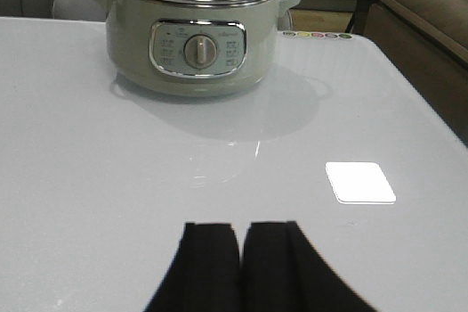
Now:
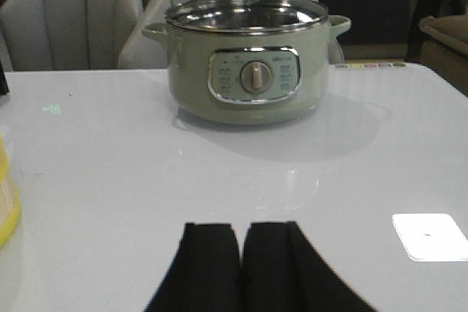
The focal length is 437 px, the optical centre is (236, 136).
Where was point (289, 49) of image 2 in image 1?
[237, 24]
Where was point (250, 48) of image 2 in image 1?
[196, 21]
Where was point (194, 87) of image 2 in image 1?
[134, 55]
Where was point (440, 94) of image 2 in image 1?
[380, 72]
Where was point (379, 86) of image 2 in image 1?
[324, 59]
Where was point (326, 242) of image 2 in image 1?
hidden
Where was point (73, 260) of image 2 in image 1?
out of view
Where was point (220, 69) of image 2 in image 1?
[163, 40]
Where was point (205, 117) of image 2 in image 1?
[146, 87]
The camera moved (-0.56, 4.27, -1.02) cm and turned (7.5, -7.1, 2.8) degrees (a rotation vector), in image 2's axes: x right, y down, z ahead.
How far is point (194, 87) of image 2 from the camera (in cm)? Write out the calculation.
Same point in image 1: (134, 55)
Lens distortion: small
With the camera's turn undone = (134, 55) rotated by (-7.5, 7.1, -2.8) degrees = (189, 118)
Disparity in y = 118 − 87 = 31 px
Pixels from centre = 118 − 136 = -18 px
Depth = (focal length × move down − pixels from centre × move ahead) / disparity = (437 × 4.27 − (-18) × (-1.02)) / 31 = (1865.99 − 18.36) / 31 = 1847.63 / 31 = 59.6 cm
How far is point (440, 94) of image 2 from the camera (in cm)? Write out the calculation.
Same point in image 1: (380, 72)
Lens distortion: small
With the camera's turn undone = (380, 72) rotated by (-7.5, 7.1, -2.8) degrees = (439, 119)
Disparity in y = 119 − 94 = 25 px
Pixels from centre = 119 − 136 = -17 px
Depth = (focal length × move down − pixels from centre × move ahead) / disparity = (437 × 4.27 − (-17) × (-1.02)) / 25 = (1865.99 − 17.34) / 25 = 1848.65 / 25 = 73.9 cm
